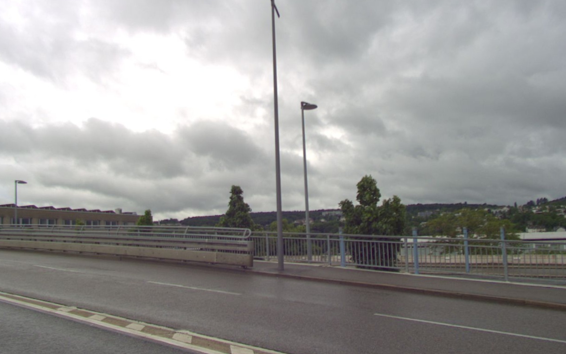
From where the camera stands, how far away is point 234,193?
18616 mm

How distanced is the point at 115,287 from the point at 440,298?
7.19m

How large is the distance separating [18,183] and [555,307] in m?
32.9

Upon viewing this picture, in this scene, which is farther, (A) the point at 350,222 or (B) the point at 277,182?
(A) the point at 350,222

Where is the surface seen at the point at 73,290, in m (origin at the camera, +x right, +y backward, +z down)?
(-4.53, -9.53, 2.38)

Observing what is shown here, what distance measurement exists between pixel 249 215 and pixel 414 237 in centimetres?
695

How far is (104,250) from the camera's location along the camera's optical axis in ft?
59.1

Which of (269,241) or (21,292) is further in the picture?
(269,241)

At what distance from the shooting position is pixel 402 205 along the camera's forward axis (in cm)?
1529

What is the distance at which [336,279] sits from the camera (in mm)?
11939

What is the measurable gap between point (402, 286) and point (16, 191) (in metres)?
29.9

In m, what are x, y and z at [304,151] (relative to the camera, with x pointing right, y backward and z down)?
(0.75, -17.30, -0.91)

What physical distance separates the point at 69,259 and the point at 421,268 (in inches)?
538

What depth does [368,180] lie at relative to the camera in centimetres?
1529

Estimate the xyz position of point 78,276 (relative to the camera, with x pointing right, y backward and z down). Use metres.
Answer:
(-5.75, -12.45, 2.71)

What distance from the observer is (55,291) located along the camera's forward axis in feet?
30.9

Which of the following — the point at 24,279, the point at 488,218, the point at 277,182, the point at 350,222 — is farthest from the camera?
the point at 488,218

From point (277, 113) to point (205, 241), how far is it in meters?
6.38

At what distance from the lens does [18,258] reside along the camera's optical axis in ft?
60.6

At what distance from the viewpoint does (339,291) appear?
10481 millimetres

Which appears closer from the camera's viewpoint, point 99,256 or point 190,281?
point 190,281

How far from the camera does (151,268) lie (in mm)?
14543

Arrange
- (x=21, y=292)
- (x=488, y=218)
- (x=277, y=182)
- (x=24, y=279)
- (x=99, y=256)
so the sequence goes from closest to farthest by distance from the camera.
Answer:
(x=21, y=292), (x=24, y=279), (x=277, y=182), (x=99, y=256), (x=488, y=218)
